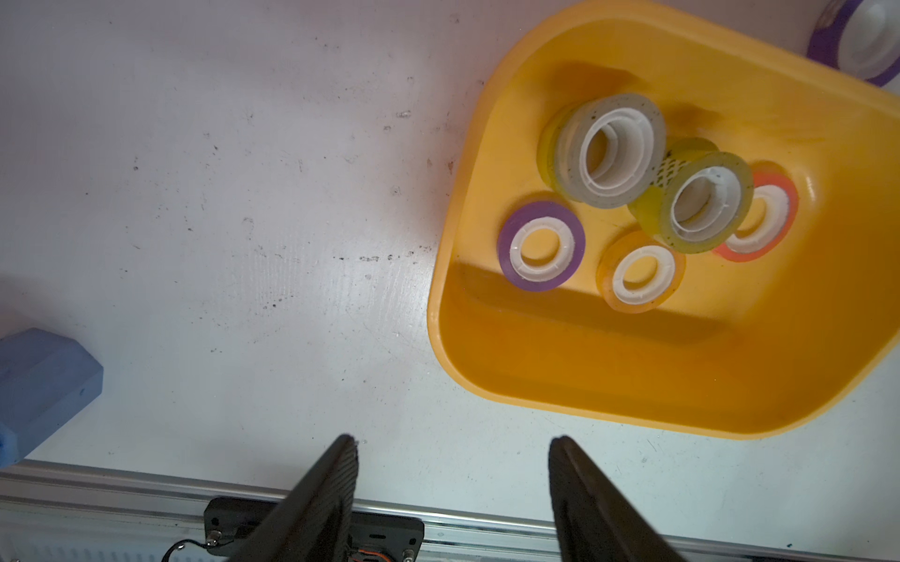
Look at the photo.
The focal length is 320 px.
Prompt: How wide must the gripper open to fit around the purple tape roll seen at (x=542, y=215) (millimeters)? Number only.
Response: 53

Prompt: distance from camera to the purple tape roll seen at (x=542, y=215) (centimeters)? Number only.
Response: 18.4

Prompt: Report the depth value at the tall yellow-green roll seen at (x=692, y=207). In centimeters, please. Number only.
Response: 17.0

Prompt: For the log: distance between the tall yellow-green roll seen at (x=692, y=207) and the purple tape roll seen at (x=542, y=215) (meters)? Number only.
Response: 0.078

